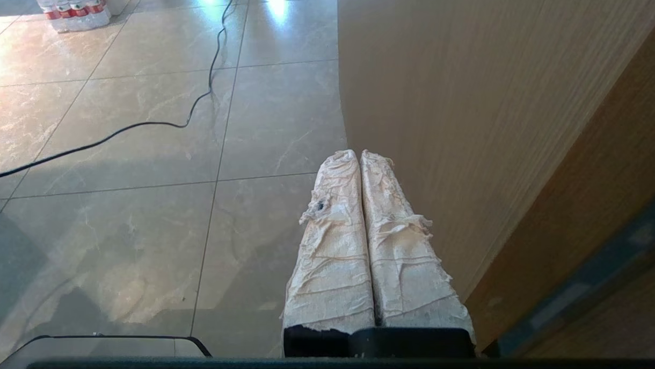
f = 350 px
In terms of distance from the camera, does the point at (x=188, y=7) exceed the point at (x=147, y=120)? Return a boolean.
true
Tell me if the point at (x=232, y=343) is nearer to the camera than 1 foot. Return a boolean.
false
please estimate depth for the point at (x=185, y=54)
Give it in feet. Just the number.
4.9
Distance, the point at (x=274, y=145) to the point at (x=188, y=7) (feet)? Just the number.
4.0
